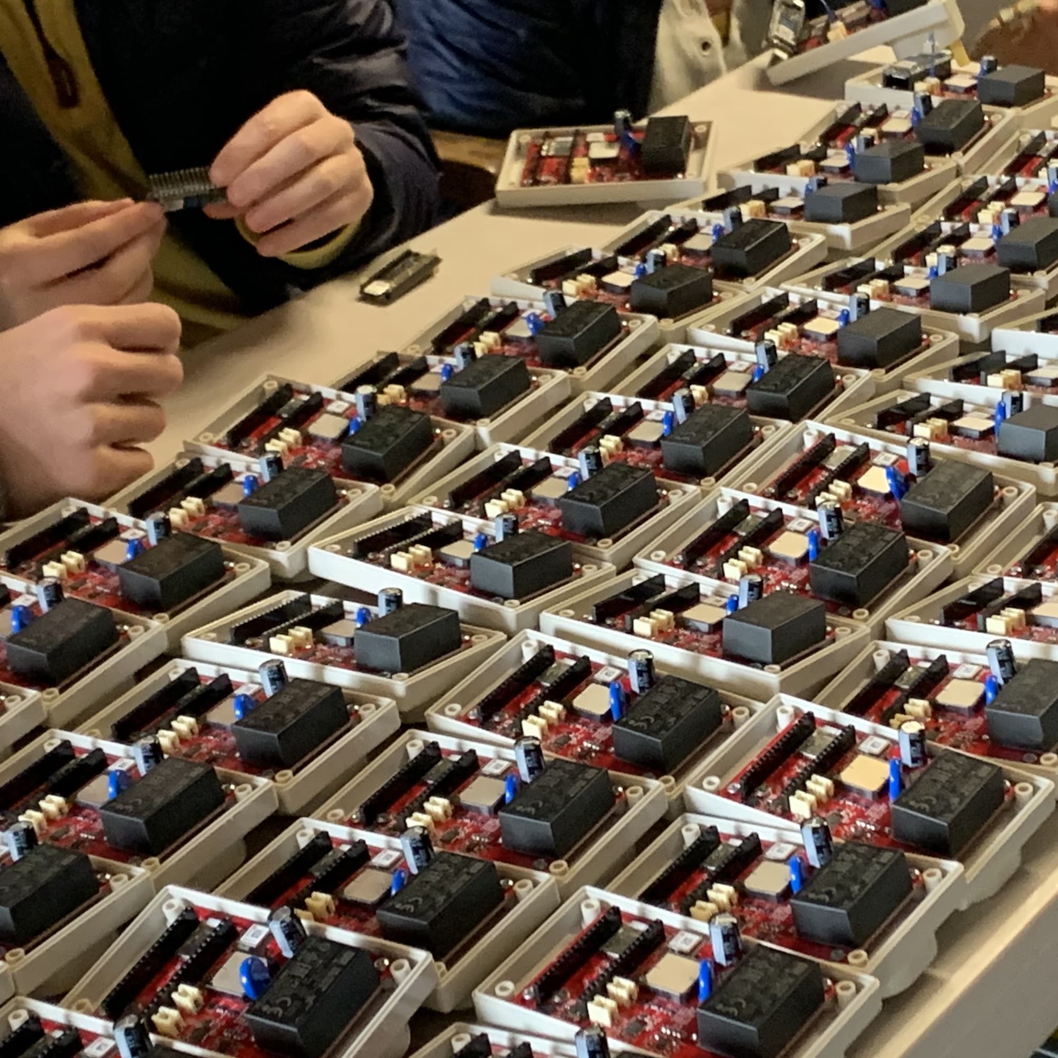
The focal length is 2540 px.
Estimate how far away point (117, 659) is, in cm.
97.7
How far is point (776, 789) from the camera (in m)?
0.89
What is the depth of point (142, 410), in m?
1.09
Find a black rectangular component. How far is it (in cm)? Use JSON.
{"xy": [442, 903], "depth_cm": 84.3}
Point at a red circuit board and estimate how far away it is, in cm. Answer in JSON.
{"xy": [772, 911], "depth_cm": 85.0}
